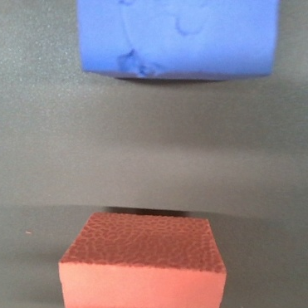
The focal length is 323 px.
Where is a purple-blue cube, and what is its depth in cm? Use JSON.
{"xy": [178, 37], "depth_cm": 10.2}
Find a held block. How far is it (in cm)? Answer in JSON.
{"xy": [141, 286], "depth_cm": 11.8}
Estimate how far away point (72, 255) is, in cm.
12.1
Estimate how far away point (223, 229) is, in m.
0.184
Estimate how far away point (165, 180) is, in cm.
17.5
